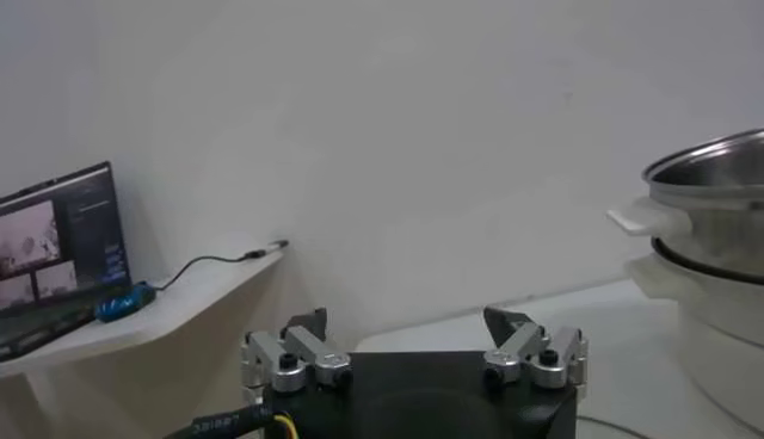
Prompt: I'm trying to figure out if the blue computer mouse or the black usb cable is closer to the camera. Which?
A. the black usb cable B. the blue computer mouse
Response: B

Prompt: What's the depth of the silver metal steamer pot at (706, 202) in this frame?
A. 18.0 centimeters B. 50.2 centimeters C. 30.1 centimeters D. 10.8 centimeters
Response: C

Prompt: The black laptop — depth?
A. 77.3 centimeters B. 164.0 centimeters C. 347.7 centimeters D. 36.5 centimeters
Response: A

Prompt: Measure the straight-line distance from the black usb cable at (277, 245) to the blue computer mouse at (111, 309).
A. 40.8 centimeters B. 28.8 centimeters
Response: B

